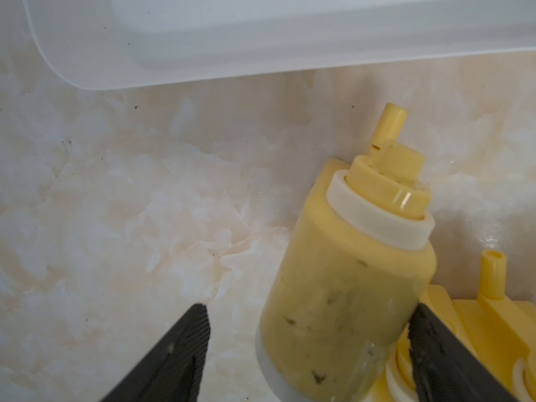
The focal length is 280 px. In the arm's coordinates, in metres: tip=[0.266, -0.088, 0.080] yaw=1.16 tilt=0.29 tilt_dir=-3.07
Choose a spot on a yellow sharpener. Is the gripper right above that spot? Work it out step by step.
Yellow sharpener: pixel (345, 274)
Going straight down, the gripper lands at: (310, 320)
Error right in the image: about 0.012 m
Error up in the image: about 0.025 m
Image right, in the arm's axes = (cos(yaw), sin(yaw)) = (cos(1.16), sin(1.16)) = (0.399, 0.917)
Image up, in the arm's axes = (-sin(yaw), cos(yaw)) = (-0.917, 0.399)
Move = error right * image right + error up * image up = 0.012 * (0.399, 0.917) + 0.025 * (-0.917, 0.399) = (-0.018, 0.021) m
Target = tip + move = (0.266, -0.088) + (-0.018, 0.021) = (0.248, -0.067) m
Length of the move = sqrt((-0.018)^2 + 0.021^2) = 0.028 m
Lined up (within 0.02 m)? 0.028 >= 0.02, so no
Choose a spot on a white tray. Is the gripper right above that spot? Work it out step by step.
White tray: pixel (302, 6)
Going straight down, the gripper lands at: (310, 320)
Error right in the image: about -0.013 m
Error up in the image: about 0.112 m
Image right, in the arm's axes = (cos(yaw), sin(yaw)) = (cos(1.16), sin(1.16)) = (0.399, 0.917)
Image up, in the arm's axes = (-sin(yaw), cos(yaw)) = (-0.917, 0.399)
Move = error right * image right + error up * image up = -0.013 * (0.399, 0.917) + 0.112 * (-0.917, 0.399) = (-0.108, 0.033) m
Target = tip + move = (0.266, -0.088) + (-0.108, 0.033) = (0.158, -0.055) m
Length of the move = sqrt((-0.108)^2 + 0.033^2) = 0.113 m
Lined up (within 0.02 m)? 0.113 >= 0.02, so no
